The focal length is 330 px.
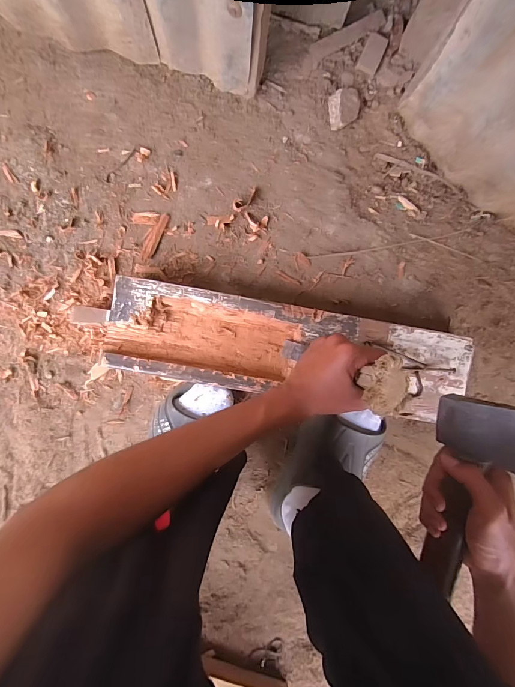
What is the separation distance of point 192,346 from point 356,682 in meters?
0.437

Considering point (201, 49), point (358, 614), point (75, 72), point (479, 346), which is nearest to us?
point (358, 614)

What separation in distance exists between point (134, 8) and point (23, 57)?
20.6cm

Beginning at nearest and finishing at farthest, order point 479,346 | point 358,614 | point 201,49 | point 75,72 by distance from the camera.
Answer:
point 358,614 → point 201,49 → point 75,72 → point 479,346

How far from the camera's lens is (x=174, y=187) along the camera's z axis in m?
0.517

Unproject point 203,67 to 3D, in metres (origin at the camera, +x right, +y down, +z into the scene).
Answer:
(-0.076, -0.387, 0.468)

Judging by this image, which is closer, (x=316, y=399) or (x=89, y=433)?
(x=316, y=399)

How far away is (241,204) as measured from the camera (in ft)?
1.676

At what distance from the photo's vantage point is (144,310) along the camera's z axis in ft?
1.551

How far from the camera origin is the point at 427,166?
553 millimetres

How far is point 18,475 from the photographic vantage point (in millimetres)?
541

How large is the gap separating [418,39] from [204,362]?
0.566m

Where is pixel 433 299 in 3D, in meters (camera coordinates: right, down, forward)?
(0.293, -0.074, 0.557)

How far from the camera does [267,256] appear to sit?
530 mm

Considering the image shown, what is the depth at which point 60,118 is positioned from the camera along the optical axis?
493 mm

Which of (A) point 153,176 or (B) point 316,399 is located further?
(A) point 153,176

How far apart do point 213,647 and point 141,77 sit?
916 mm

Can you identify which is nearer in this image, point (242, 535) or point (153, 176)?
point (153, 176)

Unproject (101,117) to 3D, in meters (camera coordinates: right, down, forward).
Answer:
(-0.232, -0.336, 0.497)

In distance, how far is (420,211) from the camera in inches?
22.04

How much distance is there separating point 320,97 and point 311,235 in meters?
0.212

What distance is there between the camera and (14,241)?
0.510 m

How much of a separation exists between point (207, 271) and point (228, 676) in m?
0.669
